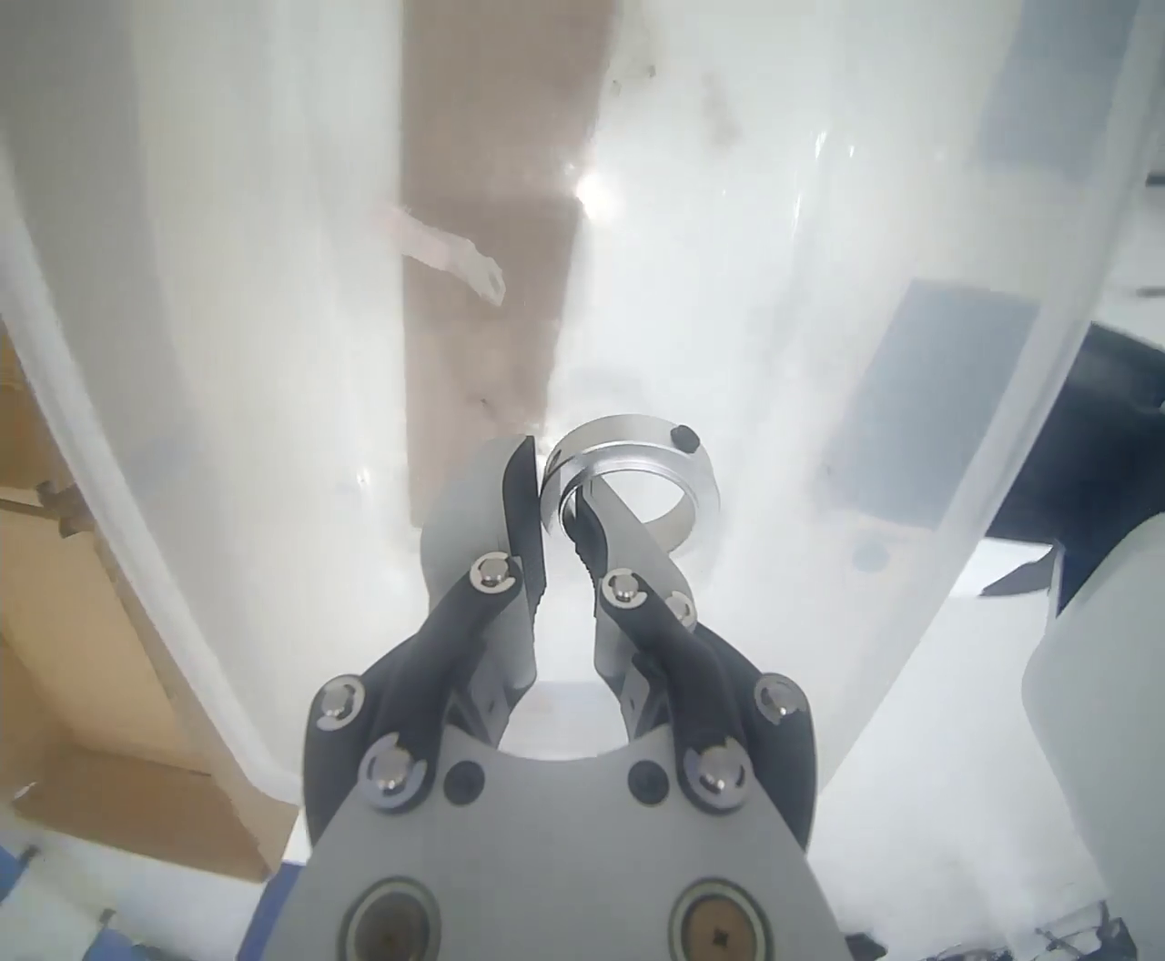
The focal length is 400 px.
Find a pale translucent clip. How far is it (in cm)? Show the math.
Pixel: (447, 257)
Edges: (379, 217), (505, 285)
Apparent size = sqrt((505 - 379)^2 + (285 - 217)^2) = 143 px
Real size: about 5.3 cm
Depth = focal length * real size / apparent size = 400 * 5.3 / 143 = 14.8 cm
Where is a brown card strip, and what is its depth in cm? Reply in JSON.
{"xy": [492, 180], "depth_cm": 14.7}
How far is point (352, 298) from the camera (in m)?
0.171
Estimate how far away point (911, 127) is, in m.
0.130
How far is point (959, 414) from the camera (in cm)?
17.1
